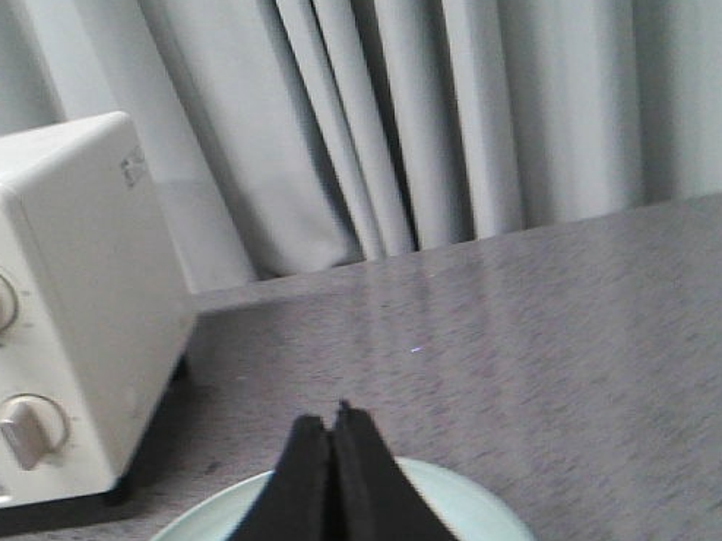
Which has the larger distance to the camera, pixel (554, 43) or pixel (531, 319)? Answer in a sentence.
Answer: Between pixel (554, 43) and pixel (531, 319), the one lying at greater depth is pixel (554, 43).
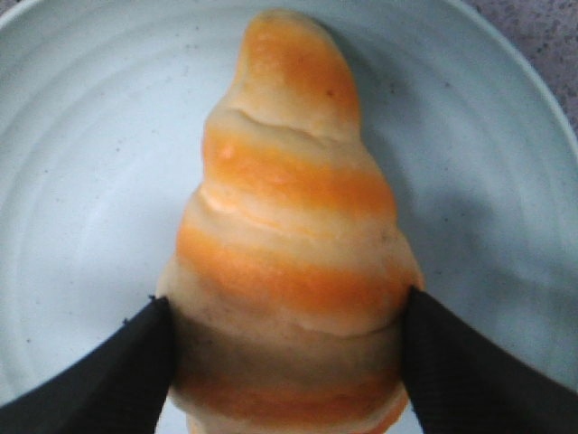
Which has the larger distance to the camera, pixel (334, 141) or pixel (164, 210)? Answer in a sentence.
Answer: Between pixel (334, 141) and pixel (164, 210), the one lying at greater depth is pixel (164, 210).
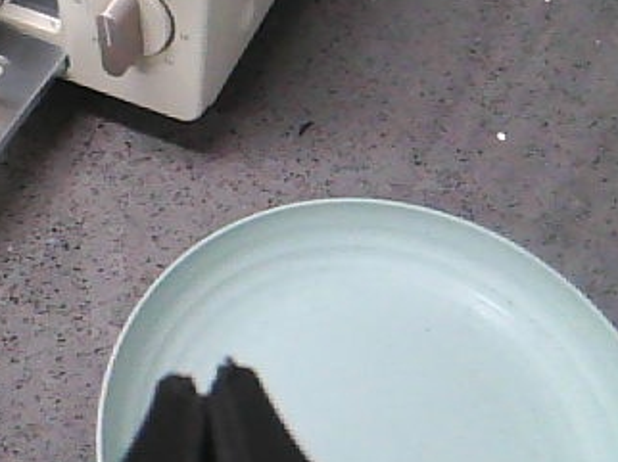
Which has the larger distance to the camera, pixel (617, 349) or pixel (248, 140)? Answer in a sentence.
Answer: Between pixel (617, 349) and pixel (248, 140), the one lying at greater depth is pixel (248, 140).
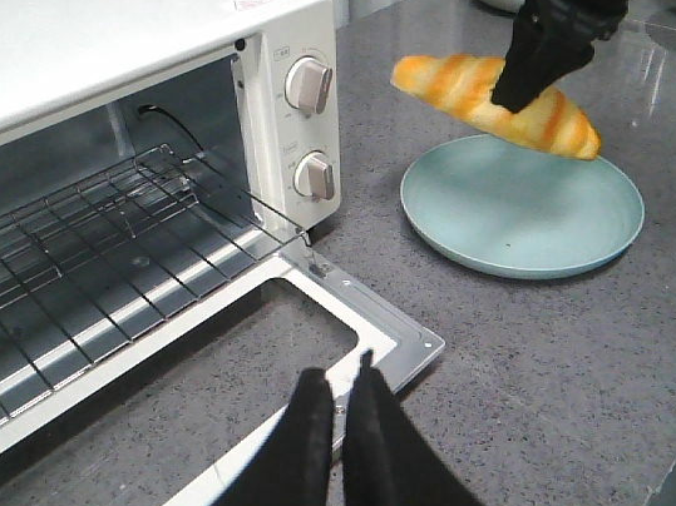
Which has the larger distance to the camera, pixel (72, 88) or pixel (136, 485)? Answer in a sentence.
Answer: Between pixel (72, 88) and pixel (136, 485), the one lying at greater depth is pixel (136, 485).
